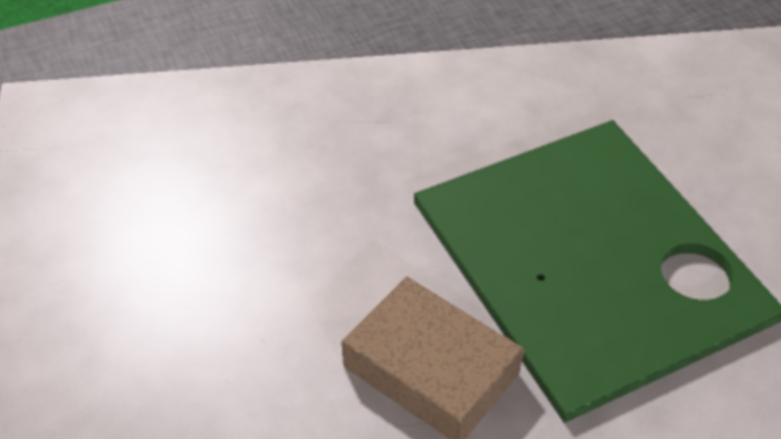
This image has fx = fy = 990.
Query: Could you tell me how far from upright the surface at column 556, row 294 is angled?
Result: 90 degrees
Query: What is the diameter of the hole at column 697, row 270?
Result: 0.037 meters
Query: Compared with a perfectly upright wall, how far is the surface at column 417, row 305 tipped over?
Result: 90 degrees
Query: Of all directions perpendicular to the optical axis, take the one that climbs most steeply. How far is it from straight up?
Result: 49 degrees
